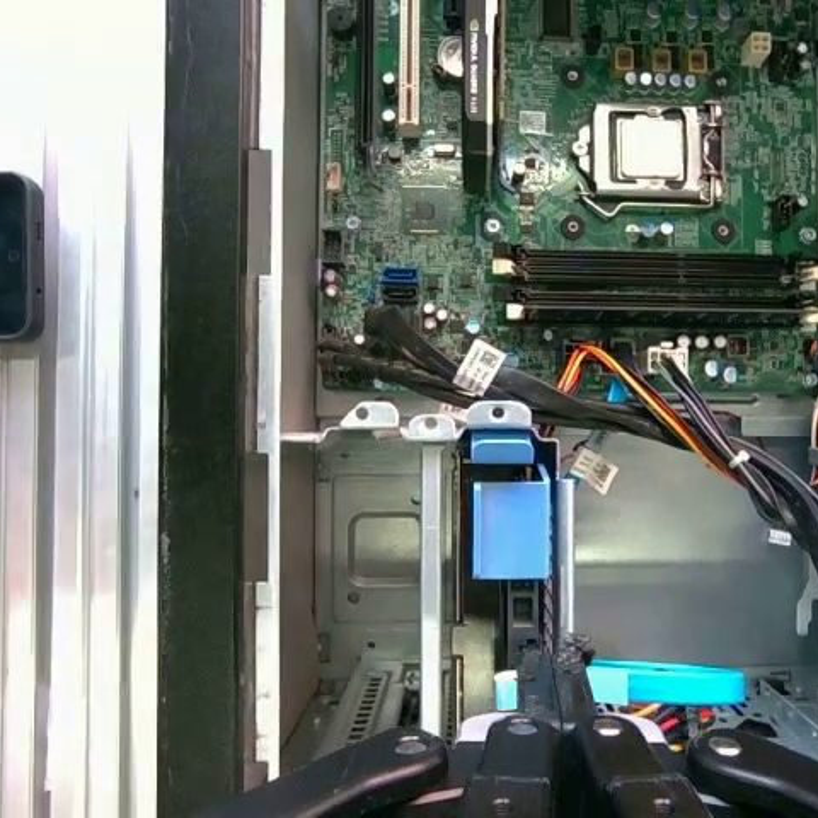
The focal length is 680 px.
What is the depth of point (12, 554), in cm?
32.0
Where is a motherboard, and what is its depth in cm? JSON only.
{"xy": [558, 174], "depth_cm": 32.5}
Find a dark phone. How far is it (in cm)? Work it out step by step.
Pixel: (5, 254)
Endpoints: (5, 172), (5, 341)
Apparent span = 341 - 172 = 169 px
Actual span ≈ 7.8 cm
Depth = focal length * actual span / apparent span = 680 * 7.8 / 169 = 31.4 cm
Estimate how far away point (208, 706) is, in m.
0.158
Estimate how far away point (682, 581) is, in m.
0.344
